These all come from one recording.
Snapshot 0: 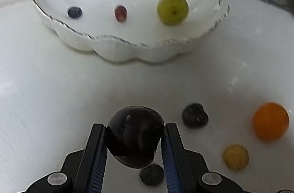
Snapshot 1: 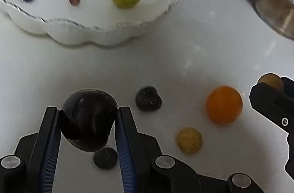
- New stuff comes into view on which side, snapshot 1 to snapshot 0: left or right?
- left
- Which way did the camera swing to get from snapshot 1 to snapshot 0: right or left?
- left
